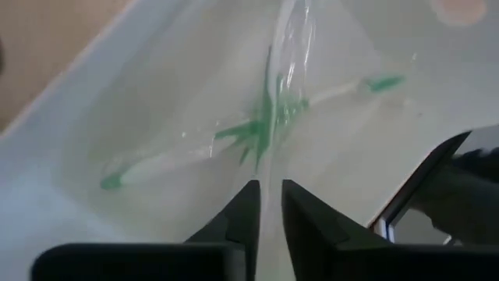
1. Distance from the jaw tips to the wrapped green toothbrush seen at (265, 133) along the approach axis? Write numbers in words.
two inches
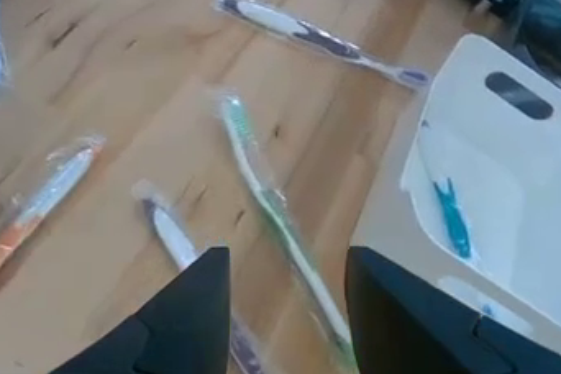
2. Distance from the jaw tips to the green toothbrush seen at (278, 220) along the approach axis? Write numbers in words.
eight inches
